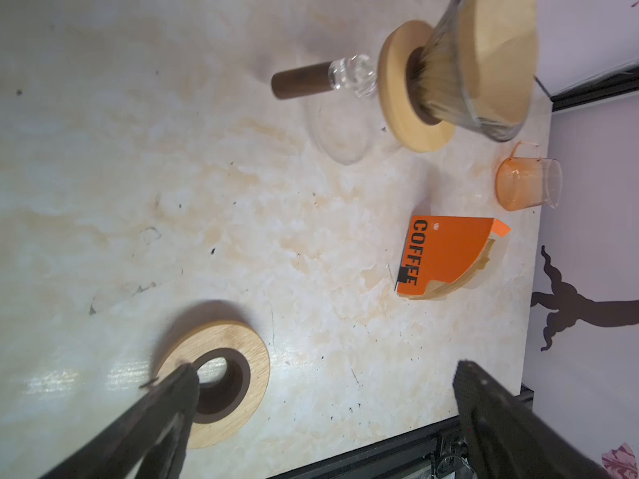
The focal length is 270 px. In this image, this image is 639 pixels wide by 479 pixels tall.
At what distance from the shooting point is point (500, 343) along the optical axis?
1.917 feet

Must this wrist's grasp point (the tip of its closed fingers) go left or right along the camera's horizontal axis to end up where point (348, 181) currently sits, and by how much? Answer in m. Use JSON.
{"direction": "right", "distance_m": 0.036}

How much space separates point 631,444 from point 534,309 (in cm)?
28.2

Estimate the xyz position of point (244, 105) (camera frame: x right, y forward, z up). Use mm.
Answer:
(-75, 263, 125)

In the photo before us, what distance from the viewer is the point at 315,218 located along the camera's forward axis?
0.316m

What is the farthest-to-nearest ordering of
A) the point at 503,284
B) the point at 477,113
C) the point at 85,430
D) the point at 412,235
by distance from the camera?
1. the point at 503,284
2. the point at 412,235
3. the point at 85,430
4. the point at 477,113

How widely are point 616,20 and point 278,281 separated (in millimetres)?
822

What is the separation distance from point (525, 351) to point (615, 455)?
8.73 inches

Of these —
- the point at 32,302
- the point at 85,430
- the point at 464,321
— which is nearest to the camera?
the point at 32,302

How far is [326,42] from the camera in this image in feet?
1.006

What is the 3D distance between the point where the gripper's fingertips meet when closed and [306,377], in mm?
252

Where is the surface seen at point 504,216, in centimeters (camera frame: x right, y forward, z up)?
(39.9, 56.4, 4.7)

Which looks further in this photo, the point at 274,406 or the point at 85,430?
the point at 274,406

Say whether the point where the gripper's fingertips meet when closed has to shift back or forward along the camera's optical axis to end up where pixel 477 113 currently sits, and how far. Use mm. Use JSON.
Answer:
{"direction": "forward", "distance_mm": 64}

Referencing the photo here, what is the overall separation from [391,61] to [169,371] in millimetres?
287

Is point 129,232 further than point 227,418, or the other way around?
point 227,418

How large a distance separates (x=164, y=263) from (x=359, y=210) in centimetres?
22.7

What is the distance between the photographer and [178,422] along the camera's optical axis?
0.087m

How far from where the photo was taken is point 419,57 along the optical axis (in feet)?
0.669

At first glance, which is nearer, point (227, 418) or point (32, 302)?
point (32, 302)

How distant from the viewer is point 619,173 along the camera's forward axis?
0.609m

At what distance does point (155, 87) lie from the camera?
224 mm

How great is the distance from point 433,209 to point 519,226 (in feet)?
1.051

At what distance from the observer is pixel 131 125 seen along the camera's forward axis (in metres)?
0.218

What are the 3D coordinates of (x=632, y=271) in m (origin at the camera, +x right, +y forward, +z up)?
(0.694, 0.576, -0.066)

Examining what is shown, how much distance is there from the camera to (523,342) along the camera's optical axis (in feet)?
2.134

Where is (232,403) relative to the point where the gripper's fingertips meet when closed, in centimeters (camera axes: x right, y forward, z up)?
(-8.0, 15.5, -9.2)
